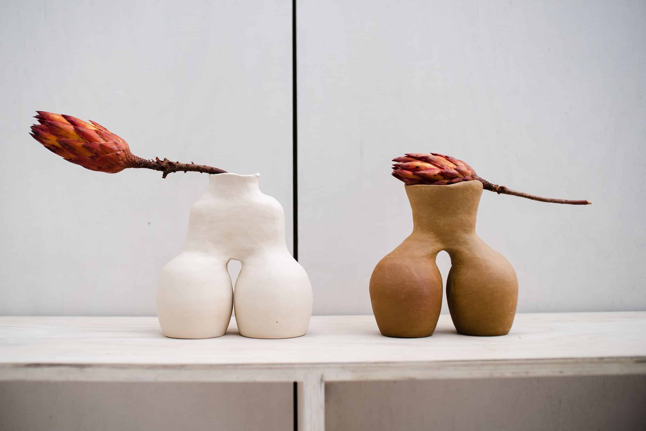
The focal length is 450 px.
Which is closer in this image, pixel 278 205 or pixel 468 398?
pixel 278 205

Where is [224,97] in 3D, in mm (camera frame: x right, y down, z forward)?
(-188, -225, 847)

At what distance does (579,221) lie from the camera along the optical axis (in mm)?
883

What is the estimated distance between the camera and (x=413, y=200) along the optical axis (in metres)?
0.62

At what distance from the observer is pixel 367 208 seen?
0.85 metres

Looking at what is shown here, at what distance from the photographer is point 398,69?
2.86ft

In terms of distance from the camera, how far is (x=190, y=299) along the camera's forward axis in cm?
57

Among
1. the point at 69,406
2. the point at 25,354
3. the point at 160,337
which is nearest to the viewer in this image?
the point at 25,354

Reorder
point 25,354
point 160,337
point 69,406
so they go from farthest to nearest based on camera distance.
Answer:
1. point 69,406
2. point 160,337
3. point 25,354

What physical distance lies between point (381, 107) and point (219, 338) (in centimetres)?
52

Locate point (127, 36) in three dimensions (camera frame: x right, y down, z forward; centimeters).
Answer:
(-38, -34, 86)

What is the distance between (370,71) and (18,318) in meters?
0.78

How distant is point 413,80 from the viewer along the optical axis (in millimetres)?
872

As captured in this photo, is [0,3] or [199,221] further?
[0,3]

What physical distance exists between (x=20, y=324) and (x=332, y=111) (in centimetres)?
64

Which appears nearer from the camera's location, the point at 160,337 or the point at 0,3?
the point at 160,337

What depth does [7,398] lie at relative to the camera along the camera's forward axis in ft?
2.65

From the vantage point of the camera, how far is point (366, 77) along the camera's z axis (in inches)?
34.1

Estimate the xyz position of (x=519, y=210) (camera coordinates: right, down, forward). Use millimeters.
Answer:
(384, -9, 874)

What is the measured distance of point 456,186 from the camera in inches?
23.4

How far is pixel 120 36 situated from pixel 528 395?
1.03 metres

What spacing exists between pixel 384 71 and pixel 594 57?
16.9 inches

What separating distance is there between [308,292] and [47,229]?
21.6 inches
